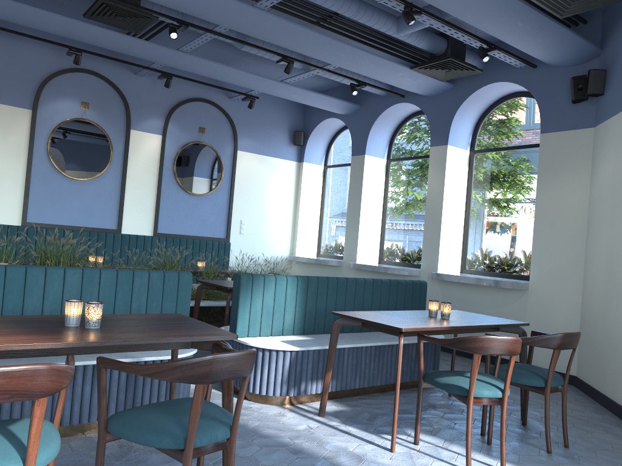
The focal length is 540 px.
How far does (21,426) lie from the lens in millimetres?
1948

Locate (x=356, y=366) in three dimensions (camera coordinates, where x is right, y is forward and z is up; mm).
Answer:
(371, 4414, -1092)

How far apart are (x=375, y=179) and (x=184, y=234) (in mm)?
3130

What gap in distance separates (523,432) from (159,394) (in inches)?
101

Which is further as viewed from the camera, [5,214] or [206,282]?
[5,214]

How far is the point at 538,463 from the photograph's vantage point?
3.31 meters

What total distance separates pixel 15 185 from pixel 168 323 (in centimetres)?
532

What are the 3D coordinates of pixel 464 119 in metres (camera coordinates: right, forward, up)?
(2.05, 7.18, 1.51)

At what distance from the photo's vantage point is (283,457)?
308 centimetres

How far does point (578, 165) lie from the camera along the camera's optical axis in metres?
5.69

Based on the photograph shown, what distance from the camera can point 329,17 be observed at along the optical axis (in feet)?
20.0

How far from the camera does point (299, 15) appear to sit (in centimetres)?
612

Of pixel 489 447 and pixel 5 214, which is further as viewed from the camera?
pixel 5 214

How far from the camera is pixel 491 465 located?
10.5 feet

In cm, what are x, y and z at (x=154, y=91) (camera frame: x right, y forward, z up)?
(-234, 807, 213)

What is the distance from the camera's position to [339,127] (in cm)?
958

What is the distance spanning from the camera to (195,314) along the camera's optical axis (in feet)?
18.5

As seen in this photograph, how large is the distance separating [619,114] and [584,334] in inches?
85.2

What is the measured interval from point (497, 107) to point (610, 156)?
2.25 meters

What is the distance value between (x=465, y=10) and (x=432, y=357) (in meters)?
3.12

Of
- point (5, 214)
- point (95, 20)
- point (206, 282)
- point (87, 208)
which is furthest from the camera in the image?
point (87, 208)

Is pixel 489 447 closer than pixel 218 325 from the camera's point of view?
Yes

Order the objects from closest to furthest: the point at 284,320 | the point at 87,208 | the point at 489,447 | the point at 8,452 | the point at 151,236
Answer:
1. the point at 8,452
2. the point at 489,447
3. the point at 284,320
4. the point at 87,208
5. the point at 151,236
